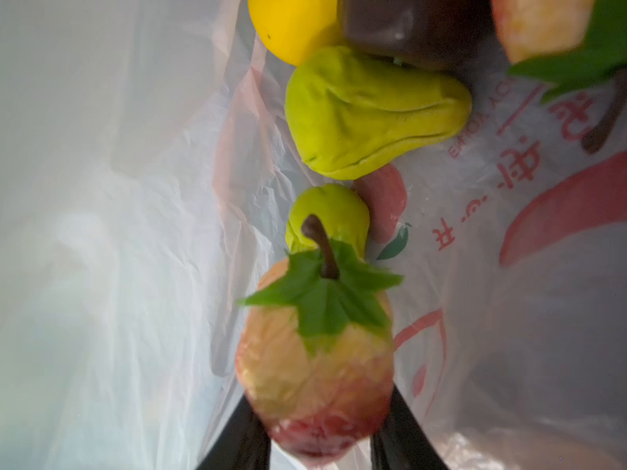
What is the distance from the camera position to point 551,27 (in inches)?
2.37

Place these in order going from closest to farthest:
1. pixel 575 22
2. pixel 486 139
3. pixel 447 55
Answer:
pixel 575 22 → pixel 447 55 → pixel 486 139

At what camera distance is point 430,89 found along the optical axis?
10.9 centimetres

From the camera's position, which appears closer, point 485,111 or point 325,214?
point 485,111

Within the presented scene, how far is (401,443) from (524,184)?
0.106 meters

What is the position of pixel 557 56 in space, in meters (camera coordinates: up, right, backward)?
(0.042, 0.061, -0.064)

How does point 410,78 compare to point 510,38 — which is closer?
point 510,38

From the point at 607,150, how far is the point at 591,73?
0.033 m

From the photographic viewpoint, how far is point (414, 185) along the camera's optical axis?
0.511 ft

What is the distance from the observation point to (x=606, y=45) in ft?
0.191

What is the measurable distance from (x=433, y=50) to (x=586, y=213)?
7.7 cm

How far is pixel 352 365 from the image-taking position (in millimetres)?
69

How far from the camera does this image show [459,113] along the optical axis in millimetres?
112

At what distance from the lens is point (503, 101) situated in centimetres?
10.7

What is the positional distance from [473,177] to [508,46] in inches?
2.60

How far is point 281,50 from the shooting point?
14.5 cm

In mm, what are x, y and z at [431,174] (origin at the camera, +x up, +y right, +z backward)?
(32, 66, -146)

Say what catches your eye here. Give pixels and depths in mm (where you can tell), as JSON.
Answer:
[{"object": "green pear", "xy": [327, 216]}, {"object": "dark brown fruit", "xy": [412, 28], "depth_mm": 87}, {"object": "knobbly green fruit", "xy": [371, 114], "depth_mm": 121}, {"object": "red-and-yellowish strawberry", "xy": [314, 357], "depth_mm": 69}, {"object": "lemon", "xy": [294, 28], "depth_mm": 131}]
